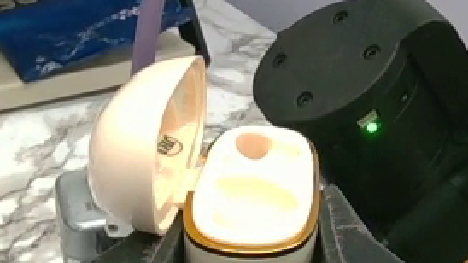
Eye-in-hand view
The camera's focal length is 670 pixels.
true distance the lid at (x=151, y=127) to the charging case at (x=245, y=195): 2.0 centimetres.
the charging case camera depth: 11.7 centimetres.
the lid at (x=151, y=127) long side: 3.2 centimetres.
